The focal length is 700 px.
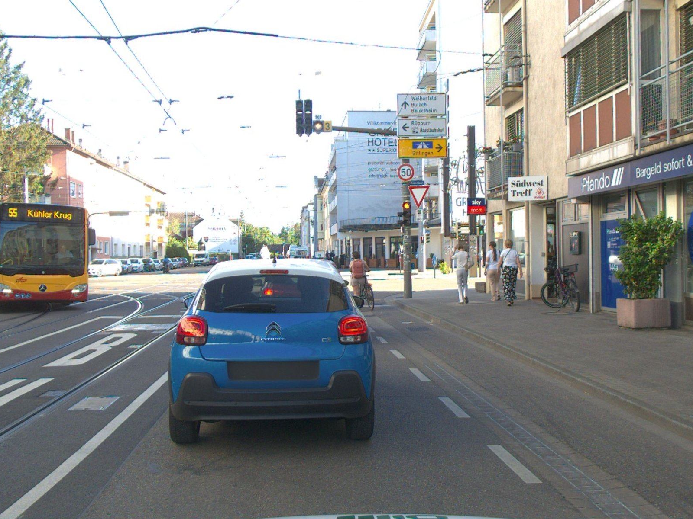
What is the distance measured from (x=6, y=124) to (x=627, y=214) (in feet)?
184

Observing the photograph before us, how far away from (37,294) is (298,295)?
16508mm

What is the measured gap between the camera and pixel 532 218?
19.5 m

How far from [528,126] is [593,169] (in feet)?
19.0

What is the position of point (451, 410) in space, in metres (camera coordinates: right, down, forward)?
(1.08, 1.47, 7.12)

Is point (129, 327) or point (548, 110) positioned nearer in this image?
point (129, 327)

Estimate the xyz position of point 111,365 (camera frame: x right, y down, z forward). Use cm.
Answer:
(-335, 145, 1005)

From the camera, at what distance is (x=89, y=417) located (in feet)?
22.4

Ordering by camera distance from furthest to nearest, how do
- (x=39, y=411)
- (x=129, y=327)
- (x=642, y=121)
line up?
(x=129, y=327)
(x=642, y=121)
(x=39, y=411)

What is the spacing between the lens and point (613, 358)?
30.1 feet

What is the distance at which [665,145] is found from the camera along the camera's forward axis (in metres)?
11.5

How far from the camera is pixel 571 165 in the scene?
49.8 feet

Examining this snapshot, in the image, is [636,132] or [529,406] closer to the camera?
[529,406]

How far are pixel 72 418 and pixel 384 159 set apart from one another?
228ft

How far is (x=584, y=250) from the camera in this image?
16.3m

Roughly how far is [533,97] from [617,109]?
6.35m

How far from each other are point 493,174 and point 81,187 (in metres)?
61.5

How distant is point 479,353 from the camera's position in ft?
36.1

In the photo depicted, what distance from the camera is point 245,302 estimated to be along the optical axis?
5523 mm

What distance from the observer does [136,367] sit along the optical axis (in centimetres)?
995

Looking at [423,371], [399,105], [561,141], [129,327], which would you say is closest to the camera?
[423,371]

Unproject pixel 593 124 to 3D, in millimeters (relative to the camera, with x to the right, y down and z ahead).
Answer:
(5039, -2632, 14176)
